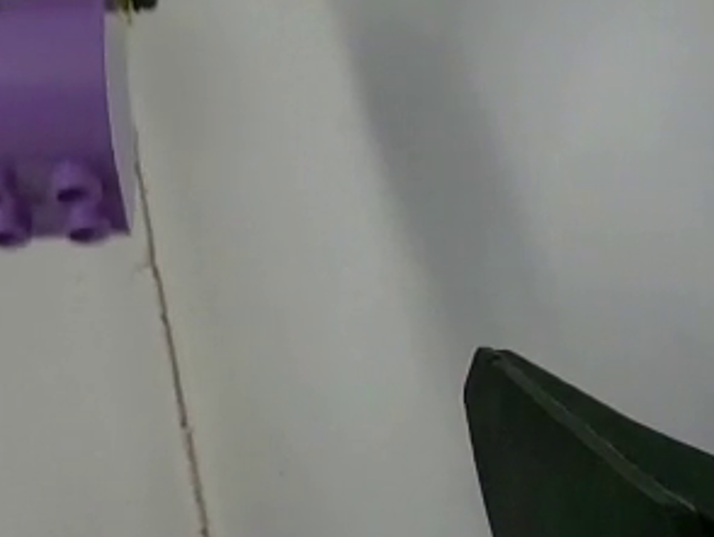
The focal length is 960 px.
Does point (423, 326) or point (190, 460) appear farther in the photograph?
point (190, 460)

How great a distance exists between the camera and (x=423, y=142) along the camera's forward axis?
464 mm

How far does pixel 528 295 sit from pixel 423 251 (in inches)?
2.21

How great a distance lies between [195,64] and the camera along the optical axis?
1.860 feet

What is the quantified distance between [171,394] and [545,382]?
1.292 ft

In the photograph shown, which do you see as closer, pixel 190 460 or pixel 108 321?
pixel 190 460

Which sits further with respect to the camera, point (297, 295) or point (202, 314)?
point (202, 314)

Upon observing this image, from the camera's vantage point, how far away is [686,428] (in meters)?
0.369

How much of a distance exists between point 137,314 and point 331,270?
0.129 meters

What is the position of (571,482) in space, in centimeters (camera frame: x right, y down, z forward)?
(2.4, 2.4, 11.4)

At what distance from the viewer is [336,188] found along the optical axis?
1.591 ft

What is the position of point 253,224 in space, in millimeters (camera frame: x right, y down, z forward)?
(-56, -23, 509)

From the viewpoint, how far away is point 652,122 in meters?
0.405

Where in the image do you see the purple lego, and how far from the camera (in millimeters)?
[30,105], 160 millimeters

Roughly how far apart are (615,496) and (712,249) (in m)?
0.299

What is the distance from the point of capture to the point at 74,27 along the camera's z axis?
16.3 centimetres

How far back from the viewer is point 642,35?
41.7 centimetres

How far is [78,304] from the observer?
0.563 meters
